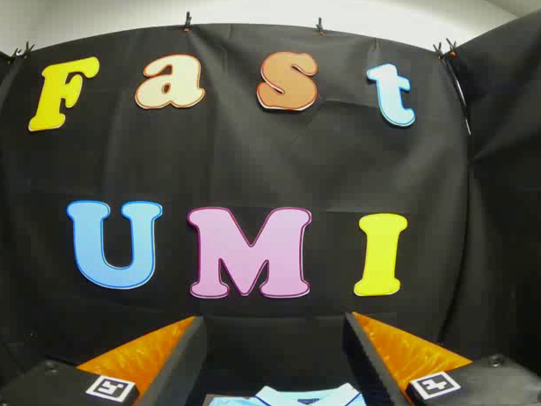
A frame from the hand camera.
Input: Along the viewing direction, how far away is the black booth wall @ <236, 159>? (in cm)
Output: 85.2 centimetres
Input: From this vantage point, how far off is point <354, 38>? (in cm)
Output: 96.9 centimetres
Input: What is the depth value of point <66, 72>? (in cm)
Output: 83.3 centimetres
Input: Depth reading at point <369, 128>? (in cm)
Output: 90.5 centimetres
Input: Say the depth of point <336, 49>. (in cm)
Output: 94.7 centimetres
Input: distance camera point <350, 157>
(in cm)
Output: 88.3 centimetres
